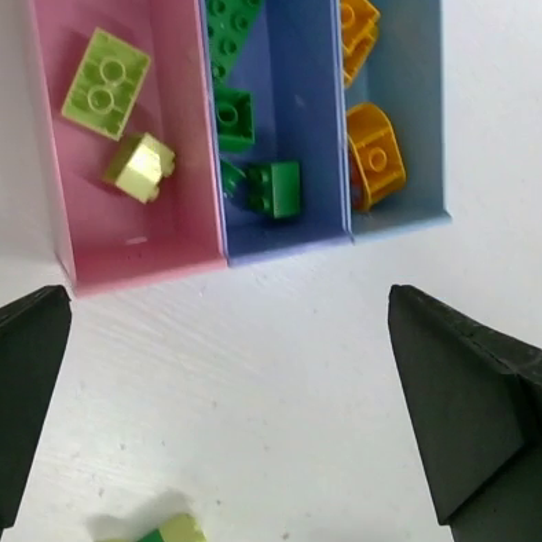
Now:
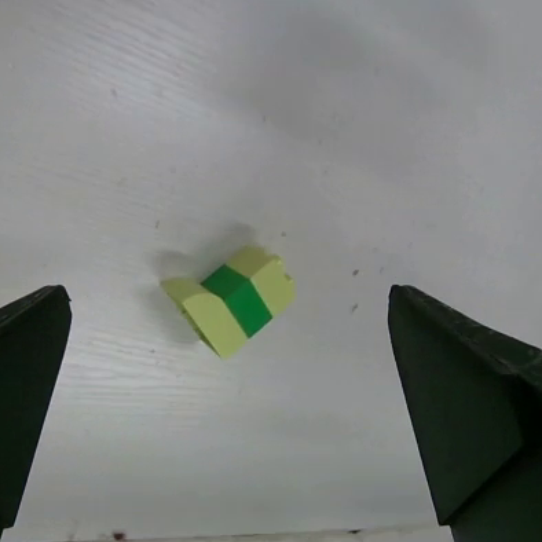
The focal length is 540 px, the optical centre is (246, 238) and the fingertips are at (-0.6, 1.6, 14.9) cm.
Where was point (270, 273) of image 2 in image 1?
out of view
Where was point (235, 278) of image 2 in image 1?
out of view
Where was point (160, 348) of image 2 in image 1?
out of view
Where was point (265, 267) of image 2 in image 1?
out of view
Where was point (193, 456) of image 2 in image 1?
out of view
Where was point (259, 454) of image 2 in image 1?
out of view
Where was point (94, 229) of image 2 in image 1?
[42, 494]
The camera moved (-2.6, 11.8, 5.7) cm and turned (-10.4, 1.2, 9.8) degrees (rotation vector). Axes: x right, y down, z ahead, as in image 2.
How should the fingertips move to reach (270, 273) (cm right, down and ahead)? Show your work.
Match in image 1: out of view, so can't triangulate
Depth ~ 30.6 cm
Right of the camera = (x - centre x) * depth / focal length = (270 - 246) * 30.6 / 540 = 1.4 cm
Down from the camera = (y - centre y) * depth / focal length = (273 - 238) * 30.6 / 540 = 2.0 cm
Offset = (right, down, depth) - fingertips = (1.4, 2.0, 30.6) - (-0.6, 1.6, 14.9) = (2.0, 0.4, 15.7) cm
Would closing now pinch that exact spot? no
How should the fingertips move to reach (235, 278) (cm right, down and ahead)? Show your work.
Match in image 1: out of view, so can't triangulate
Depth ~ 30.7 cm
Right of the camera = (x - centre x) * depth / focal length = (235 - 246) * 30.7 / 540 = -0.6 cm
Down from the camera = (y - centre y) * depth / focal length = (278 - 238) * 30.7 / 540 = 2.3 cm
Offset = (right, down, depth) - fingertips = (-0.6, 2.3, 30.7) - (-0.6, 1.6, 14.9) = (0.0, 0.7, 15.8) cm
Would closing now pinch that exact spot? no
